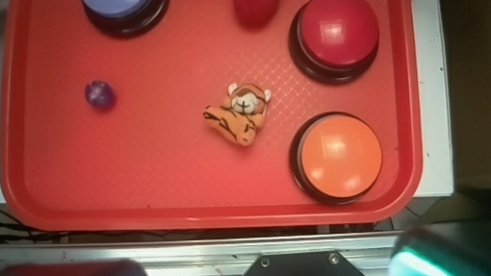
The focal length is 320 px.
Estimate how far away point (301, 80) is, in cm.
30.9
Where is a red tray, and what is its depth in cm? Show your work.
Position in the image: (173, 190)
Edges: (3, 80), (417, 80)
Apparent size = 417 - 3 = 414 px
Actual size ~ 40.4 cm
Depth = focal length * actual size / apparent size = 320 * 40.4 / 414 = 31.2 cm
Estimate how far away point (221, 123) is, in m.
0.28
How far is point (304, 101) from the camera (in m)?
0.31
